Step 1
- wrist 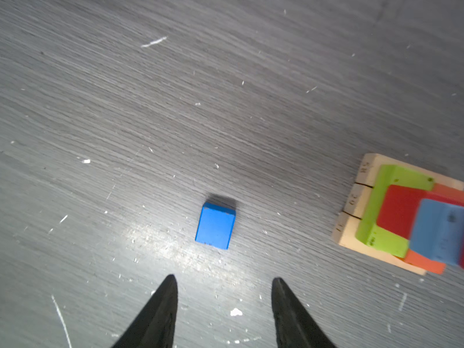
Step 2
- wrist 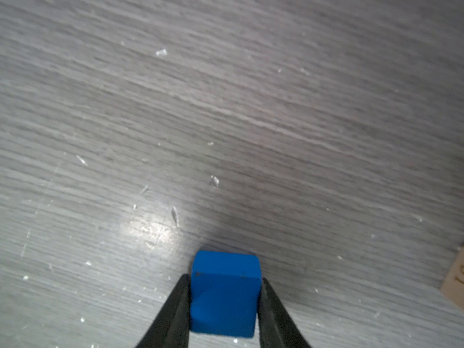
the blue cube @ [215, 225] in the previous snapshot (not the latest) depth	0.164 m
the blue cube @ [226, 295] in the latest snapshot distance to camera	0.081 m
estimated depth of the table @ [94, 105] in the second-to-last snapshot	0.172 m
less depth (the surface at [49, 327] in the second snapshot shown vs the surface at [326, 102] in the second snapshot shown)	The surface at [326, 102] in the second snapshot shown
